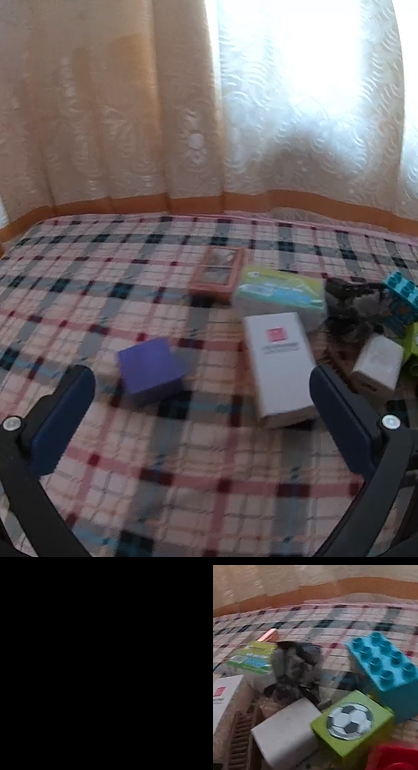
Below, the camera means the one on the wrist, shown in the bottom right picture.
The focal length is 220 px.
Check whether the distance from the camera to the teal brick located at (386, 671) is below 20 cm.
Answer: Yes
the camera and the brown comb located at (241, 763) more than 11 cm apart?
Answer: Yes
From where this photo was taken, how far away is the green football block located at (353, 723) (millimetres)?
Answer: Around 114 mm
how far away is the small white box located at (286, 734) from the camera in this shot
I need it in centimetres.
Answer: Around 13.4 cm
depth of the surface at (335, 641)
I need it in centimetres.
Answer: Around 25.3 cm
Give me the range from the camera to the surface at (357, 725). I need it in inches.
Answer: Around 4.4 in
